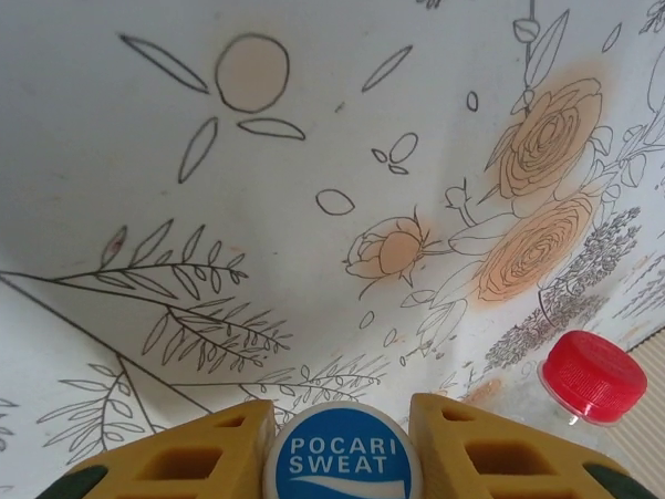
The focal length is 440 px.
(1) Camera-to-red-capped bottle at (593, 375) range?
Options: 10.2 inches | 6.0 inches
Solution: 6.0 inches
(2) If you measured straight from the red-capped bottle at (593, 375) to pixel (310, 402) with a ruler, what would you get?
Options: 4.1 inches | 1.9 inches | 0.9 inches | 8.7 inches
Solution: 4.1 inches
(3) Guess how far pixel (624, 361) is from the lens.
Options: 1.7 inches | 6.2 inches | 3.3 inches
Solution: 6.2 inches
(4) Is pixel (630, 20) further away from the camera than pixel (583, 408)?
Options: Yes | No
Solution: No
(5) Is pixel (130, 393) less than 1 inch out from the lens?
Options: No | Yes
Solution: No
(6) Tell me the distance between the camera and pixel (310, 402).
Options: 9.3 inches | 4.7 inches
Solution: 4.7 inches
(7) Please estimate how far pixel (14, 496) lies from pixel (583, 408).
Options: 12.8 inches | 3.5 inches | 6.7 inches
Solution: 6.7 inches
